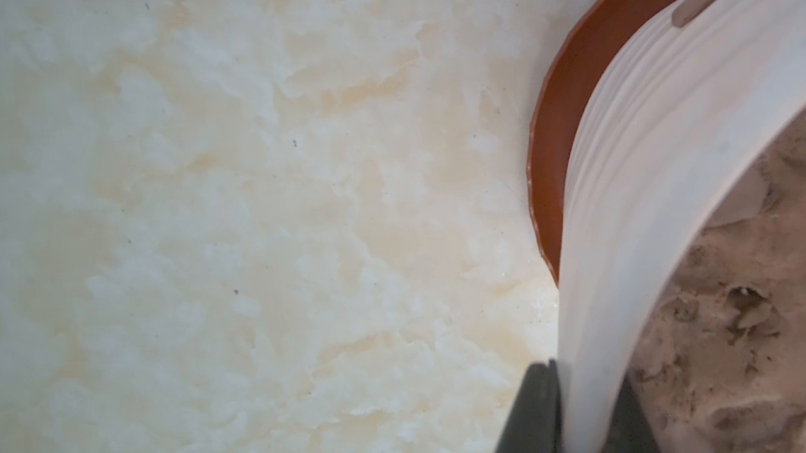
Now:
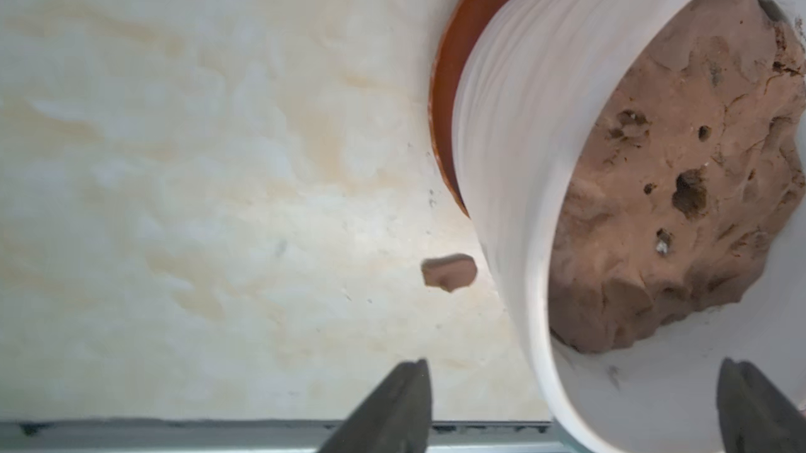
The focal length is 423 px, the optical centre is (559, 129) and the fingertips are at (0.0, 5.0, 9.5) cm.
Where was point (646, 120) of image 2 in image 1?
[762, 296]
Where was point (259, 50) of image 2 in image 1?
[431, 312]
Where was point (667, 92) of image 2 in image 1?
[763, 252]
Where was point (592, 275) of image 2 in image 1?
out of view
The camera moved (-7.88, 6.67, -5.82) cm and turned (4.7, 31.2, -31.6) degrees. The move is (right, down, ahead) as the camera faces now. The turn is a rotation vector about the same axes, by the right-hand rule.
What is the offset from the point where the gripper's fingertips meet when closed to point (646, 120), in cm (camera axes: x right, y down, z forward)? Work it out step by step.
Match in image 1: (762, 296)
Lens distortion: small
Without the rotation = (762, 296) rotated by (-4.7, -31.2, 31.6) degrees = (407, 348)
Shift in x = 407 - 646 = -239 px
Pixels from centre = 407 - 559 = -152 px
Depth = (focal length × move right - pixels from centre × move ahead) / shift = (423 × (-7.88) - (-152) × (-5.82)) / (-239) = (-3333.24 - 884.64) / (-239) = -4217.88 / (-239) = 17.6 cm
Right of the camera = (x - centre x) × depth / focal length = (646 - 559) × 17.6 / 423 = 3.6 cm
Down from the camera = (y - centre y) × depth / focal length = (120 - 129) × 17.6 / 423 = -0.4 cm
Offset = (right, down, depth) - fingertips = (3.6, -0.4, 17.6) - (0.0, 5.0, 9.5) = (3.6, -5.4, 8.1) cm
If I closed now, would that point be between the fingertips? no
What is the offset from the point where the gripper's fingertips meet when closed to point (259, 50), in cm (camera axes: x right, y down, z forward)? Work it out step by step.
Match in image 1: (431, 312)
Lens distortion: small
Without the rotation = (431, 312) rotated by (-4.7, -31.2, 31.6) degrees = (-79, 227)
Shift in x = -79 - 259 = -338 px
Pixels from centre = -79 - 559 = -638 px
Depth = (focal length × move right - pixels from centre × move ahead) / shift = (423 × (-7.88) - (-638) × (-5.82)) / (-338) = (-3333.24 - 3713.16) / (-338) = -7046.4 / (-338) = 20.8 cm
Right of the camera ≈ -14.8 cm
Down from the camera ≈ -3.6 cm
Offset = (right, down, depth) - fingertips = (-14.8, -3.6, 20.8) - (0.0, 5.0, 9.5) = (-14.8, -8.6, 11.3) cm
If I closed now, would that point be between the fingertips? no
